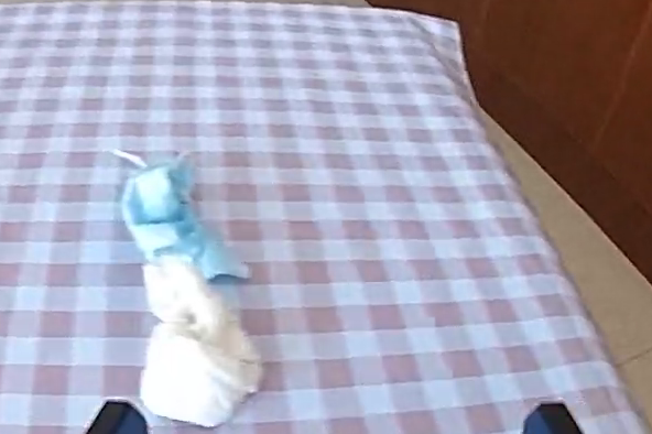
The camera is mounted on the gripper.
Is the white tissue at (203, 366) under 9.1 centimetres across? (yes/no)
yes

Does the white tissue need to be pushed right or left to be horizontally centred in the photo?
right

